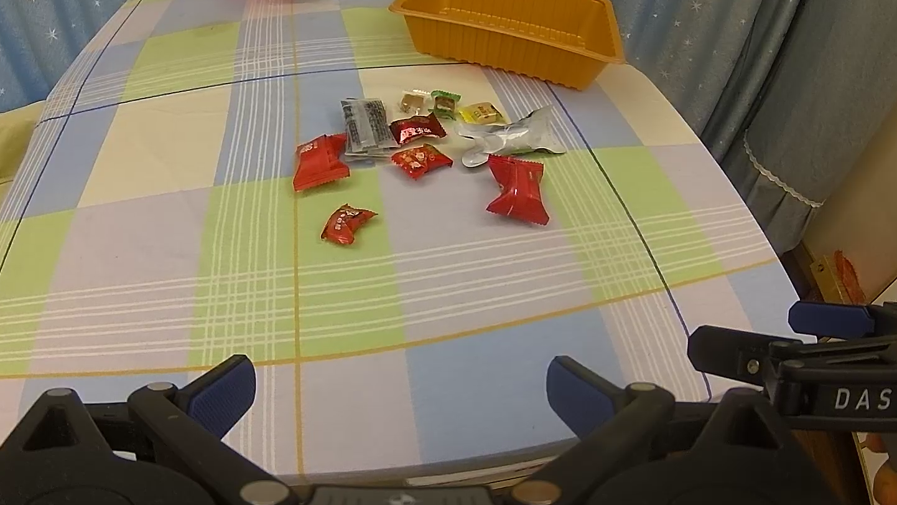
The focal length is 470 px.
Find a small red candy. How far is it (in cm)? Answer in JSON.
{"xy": [346, 224], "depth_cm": 35.0}
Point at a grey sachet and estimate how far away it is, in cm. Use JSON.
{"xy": [365, 122], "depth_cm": 41.8}
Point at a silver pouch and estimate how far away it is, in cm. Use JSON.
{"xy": [516, 137], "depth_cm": 41.6}
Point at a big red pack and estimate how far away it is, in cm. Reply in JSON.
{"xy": [516, 188], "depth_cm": 35.9}
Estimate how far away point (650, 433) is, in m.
0.075
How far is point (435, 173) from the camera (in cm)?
41.1
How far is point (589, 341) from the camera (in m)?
0.311
